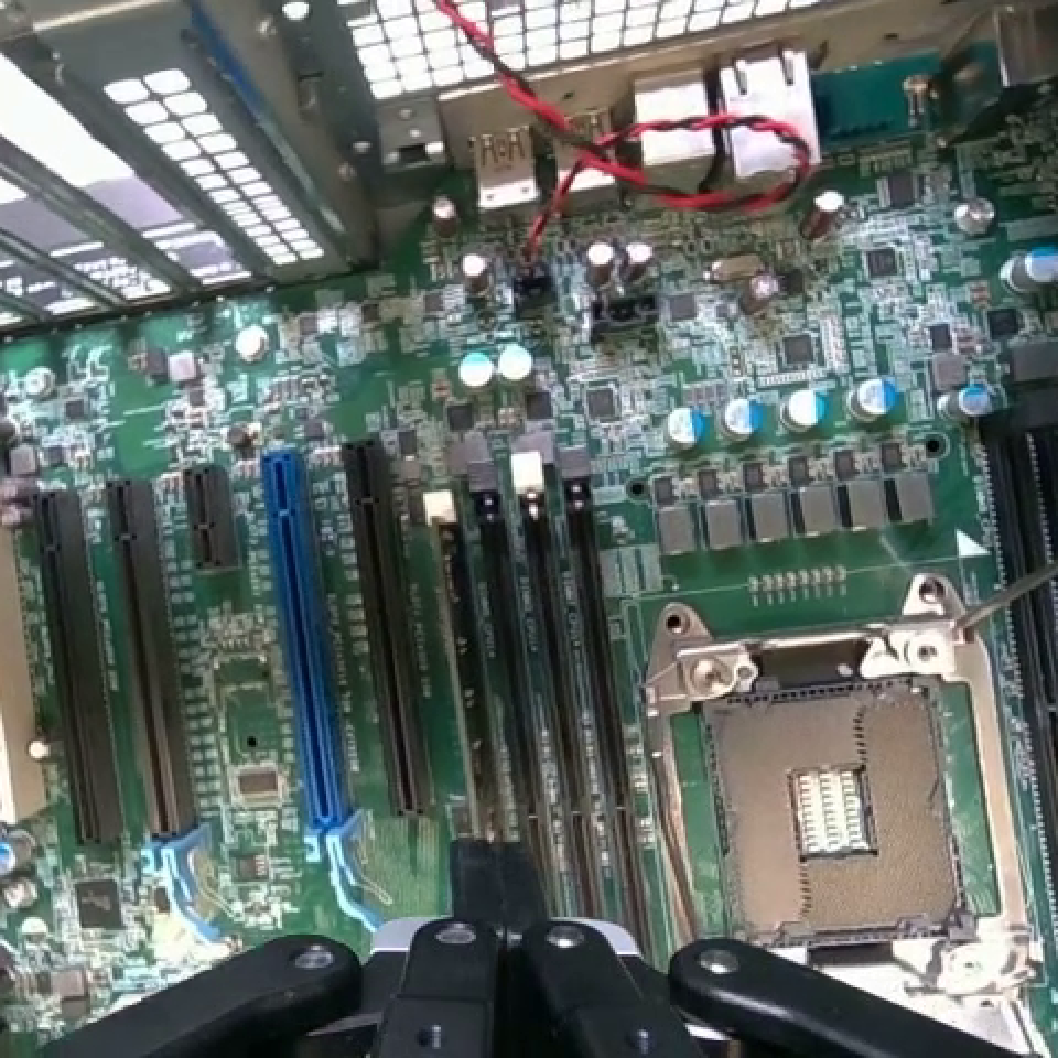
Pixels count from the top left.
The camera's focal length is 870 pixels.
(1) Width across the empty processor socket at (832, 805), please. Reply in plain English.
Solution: 4.8 centimetres, roughly.
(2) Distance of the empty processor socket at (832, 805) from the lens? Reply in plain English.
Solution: About 19.9 centimetres.
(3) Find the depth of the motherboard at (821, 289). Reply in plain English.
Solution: Its depth is about 20.0 centimetres.
